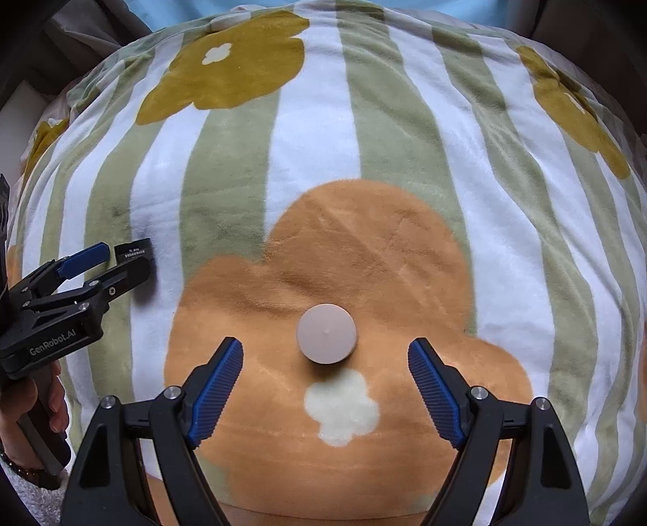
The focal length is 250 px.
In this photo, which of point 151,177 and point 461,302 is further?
point 151,177

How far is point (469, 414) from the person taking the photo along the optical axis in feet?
0.206

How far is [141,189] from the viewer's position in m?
0.167

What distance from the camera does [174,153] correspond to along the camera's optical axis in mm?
172

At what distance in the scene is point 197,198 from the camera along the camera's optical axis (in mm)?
162

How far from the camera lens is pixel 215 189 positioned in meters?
0.161

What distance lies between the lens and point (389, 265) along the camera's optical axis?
148 millimetres

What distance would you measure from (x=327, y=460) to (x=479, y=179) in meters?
0.224

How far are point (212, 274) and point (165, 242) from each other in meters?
0.053

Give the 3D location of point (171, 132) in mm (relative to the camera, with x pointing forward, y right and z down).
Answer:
(181, -152, -143)

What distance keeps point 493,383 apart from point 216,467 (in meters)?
0.204

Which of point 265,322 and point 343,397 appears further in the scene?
point 265,322

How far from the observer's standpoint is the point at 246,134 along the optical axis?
170 millimetres

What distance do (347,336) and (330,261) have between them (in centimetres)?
4.8

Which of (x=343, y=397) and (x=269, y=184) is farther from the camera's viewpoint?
(x=269, y=184)

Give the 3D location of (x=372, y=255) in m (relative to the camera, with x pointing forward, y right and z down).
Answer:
(0.149, 0.029, -0.013)

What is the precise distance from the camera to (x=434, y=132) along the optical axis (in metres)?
0.163

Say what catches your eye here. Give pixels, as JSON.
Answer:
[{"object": "pale blue fabric", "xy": [431, 4]}]
